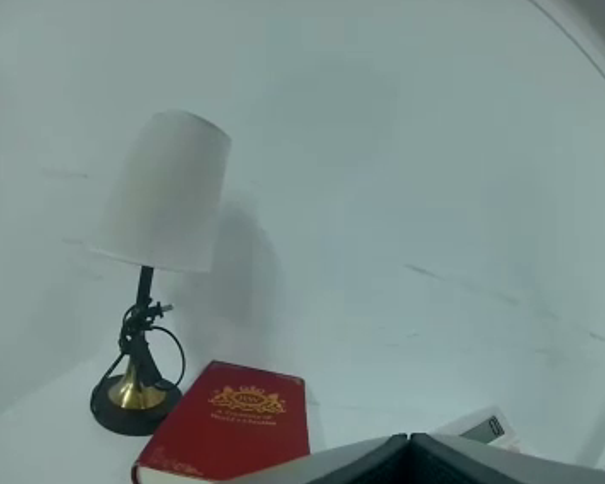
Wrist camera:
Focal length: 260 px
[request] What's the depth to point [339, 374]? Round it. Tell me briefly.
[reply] 0.44 metres or so.
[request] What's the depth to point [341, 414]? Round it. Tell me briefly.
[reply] 0.43 metres or so.
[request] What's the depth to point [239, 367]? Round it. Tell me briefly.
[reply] 0.43 metres or so.
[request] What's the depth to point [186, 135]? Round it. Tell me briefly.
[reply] 0.31 metres or so.
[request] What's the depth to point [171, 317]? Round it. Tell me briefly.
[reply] 0.45 metres or so.
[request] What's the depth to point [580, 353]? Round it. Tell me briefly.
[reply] 0.44 metres or so.
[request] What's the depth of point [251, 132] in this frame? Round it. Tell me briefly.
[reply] 0.48 metres or so.
